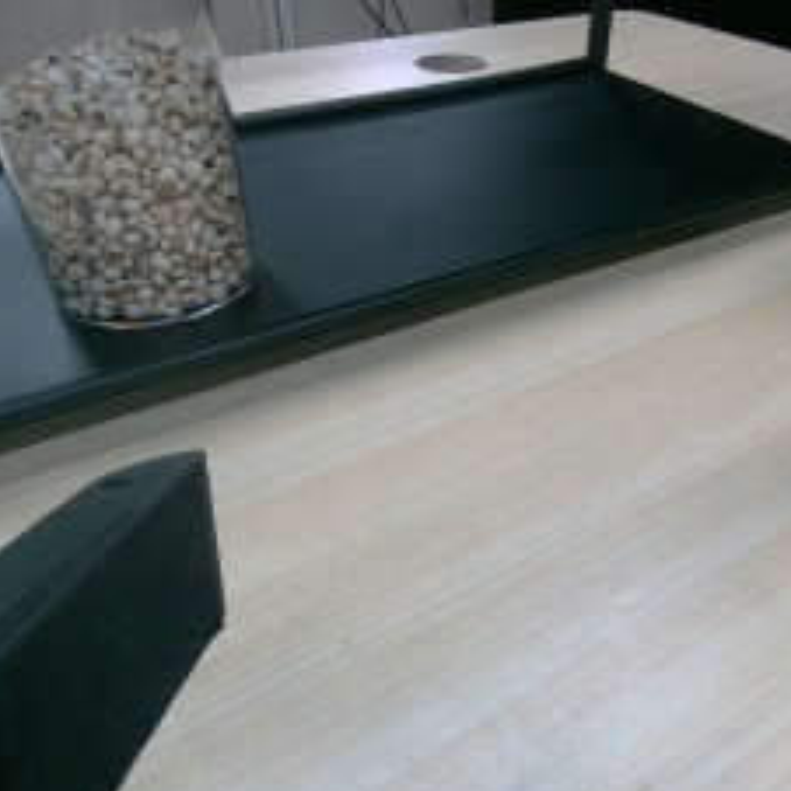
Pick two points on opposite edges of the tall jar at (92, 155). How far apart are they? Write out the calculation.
Real size: about 5.9 cm
Endpoints: (8, 171), (232, 130)
Size in pixels = sqrt((232 - 8)^2 + (171 - 130)^2) = 228 px
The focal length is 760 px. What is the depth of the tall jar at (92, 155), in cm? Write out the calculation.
Distance = focal length * real size / size in pixels = 760 * 5.9 / 228 = 19.7 cm
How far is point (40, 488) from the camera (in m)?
0.190
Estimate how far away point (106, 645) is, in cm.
7.0
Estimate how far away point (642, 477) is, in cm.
20.2
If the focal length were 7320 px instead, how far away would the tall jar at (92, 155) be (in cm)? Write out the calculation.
Distance = focal length * real size / size in pixels = 7320 * 5.9 / 228 = 189.4 cm
